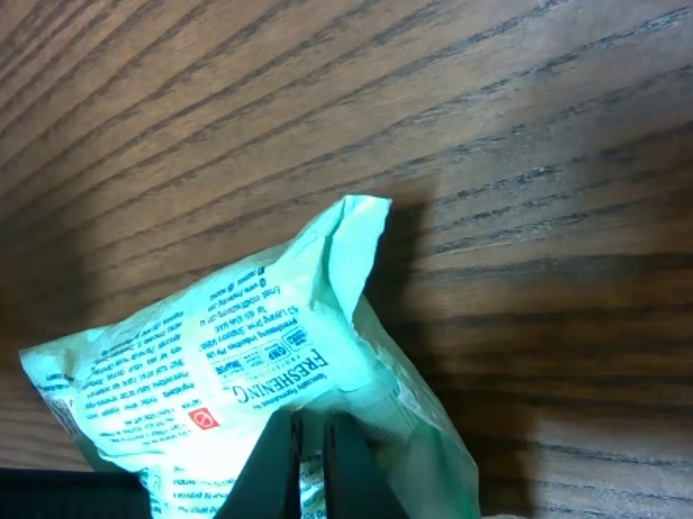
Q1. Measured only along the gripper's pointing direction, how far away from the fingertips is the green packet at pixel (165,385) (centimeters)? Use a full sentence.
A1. The approach-axis offset between the TCP and the green packet at pixel (165,385) is 1.1 centimeters.

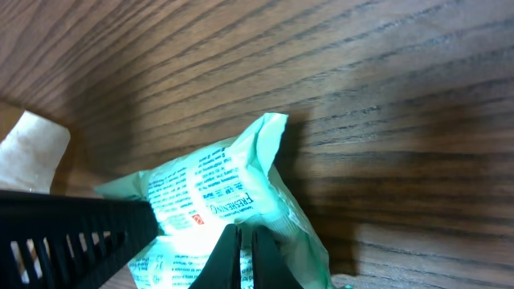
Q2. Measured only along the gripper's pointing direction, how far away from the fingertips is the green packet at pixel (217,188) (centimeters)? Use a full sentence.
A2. The approach-axis offset between the TCP and the green packet at pixel (217,188) is 0.6 centimeters.

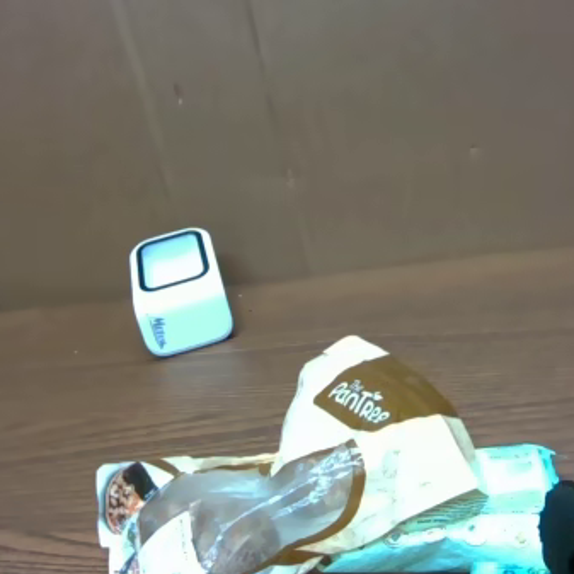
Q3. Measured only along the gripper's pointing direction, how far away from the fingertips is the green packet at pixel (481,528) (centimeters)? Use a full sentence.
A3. The approach-axis offset between the TCP and the green packet at pixel (481,528) is 12.5 centimeters.

